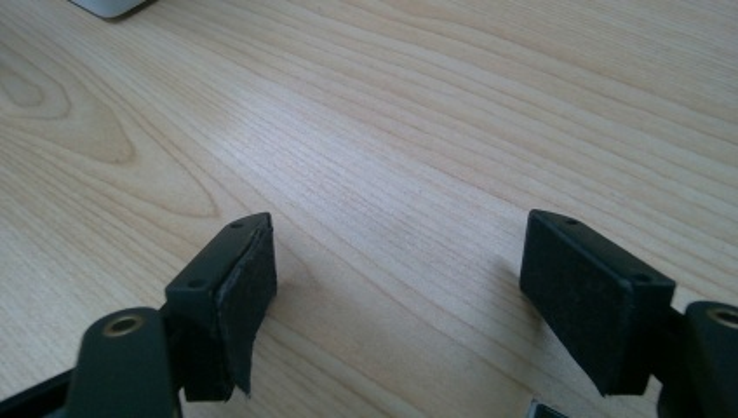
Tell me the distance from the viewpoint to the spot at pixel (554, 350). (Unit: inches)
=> 3.9 inches.
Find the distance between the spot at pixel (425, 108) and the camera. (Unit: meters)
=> 0.140 meters.
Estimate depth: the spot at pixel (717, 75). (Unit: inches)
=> 5.8 inches.
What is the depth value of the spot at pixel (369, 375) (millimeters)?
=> 95 millimeters.
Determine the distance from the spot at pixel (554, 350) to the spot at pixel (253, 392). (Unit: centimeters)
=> 7.8 centimeters.
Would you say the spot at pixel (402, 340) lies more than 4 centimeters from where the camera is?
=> Yes.
